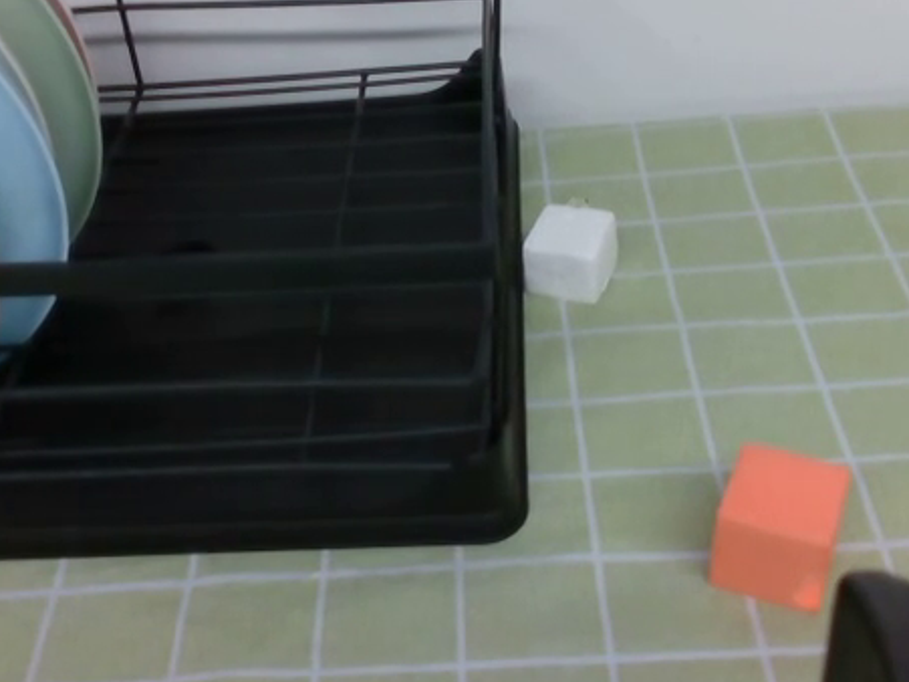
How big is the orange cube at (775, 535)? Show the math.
Real span: about 5.0 cm
Endpoints: (760, 601), (794, 455)
Apparent span = sqrt((794 - 760)^2 + (601 - 455)^2) = 150 px
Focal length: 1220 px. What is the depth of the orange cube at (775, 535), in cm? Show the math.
Depth = focal length * real span / apparent span = 1220 * 5.0 / 150 = 40.7 cm
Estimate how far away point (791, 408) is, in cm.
47.5
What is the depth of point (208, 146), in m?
0.639
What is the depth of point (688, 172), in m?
0.597
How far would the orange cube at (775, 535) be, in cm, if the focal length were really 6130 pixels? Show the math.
Depth = focal length * real span / apparent span = 6130 * 5.0 / 150 = 204.3 cm
